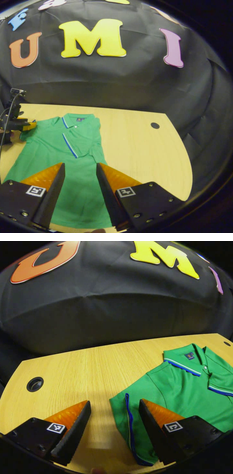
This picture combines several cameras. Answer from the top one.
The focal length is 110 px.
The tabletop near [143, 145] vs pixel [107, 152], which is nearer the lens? pixel [107, 152]
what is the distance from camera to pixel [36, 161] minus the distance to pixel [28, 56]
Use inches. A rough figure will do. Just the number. -5
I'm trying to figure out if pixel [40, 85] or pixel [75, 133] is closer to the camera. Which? pixel [75, 133]
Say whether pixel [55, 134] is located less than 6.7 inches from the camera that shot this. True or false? False.
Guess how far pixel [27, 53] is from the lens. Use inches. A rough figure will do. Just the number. 14
